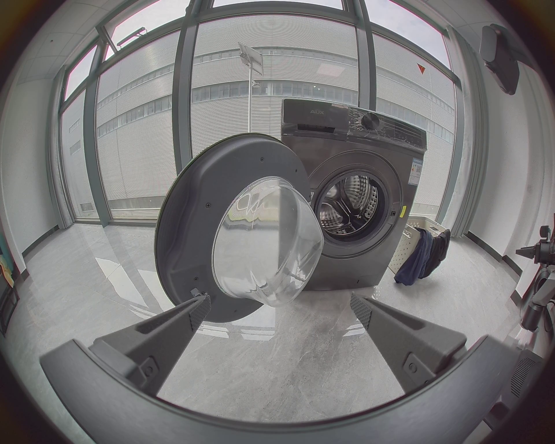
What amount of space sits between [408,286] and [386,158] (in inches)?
32.30

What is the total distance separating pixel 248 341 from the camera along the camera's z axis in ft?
1.66

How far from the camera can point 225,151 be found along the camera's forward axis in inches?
8.07

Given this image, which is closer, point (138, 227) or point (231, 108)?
point (231, 108)

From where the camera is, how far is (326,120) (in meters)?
0.40

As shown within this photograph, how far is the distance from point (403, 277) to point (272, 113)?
4.711 ft

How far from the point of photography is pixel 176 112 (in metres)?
0.85

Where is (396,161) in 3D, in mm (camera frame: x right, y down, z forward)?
(446, -225, 445)

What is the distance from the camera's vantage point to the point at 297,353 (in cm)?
46.3

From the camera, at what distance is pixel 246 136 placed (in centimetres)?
23.8

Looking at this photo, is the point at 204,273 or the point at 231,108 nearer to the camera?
the point at 204,273

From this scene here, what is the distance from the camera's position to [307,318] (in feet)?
1.99

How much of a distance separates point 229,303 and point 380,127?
0.68 m

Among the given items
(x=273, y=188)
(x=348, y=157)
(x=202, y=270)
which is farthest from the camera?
(x=348, y=157)

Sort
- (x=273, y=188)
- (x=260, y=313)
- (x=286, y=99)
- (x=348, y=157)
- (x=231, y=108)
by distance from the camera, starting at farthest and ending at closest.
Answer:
(x=231, y=108)
(x=260, y=313)
(x=348, y=157)
(x=286, y=99)
(x=273, y=188)

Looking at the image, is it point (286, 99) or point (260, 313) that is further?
point (260, 313)

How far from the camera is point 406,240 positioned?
28.82 inches

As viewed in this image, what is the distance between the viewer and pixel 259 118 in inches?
40.71

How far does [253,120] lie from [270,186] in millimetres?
1063

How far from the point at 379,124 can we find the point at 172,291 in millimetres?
704

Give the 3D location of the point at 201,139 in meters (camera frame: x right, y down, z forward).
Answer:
(-0.640, -0.693, 1.094)

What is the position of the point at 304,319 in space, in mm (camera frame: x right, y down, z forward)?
(125, 446, 603)

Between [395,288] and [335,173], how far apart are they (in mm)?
803
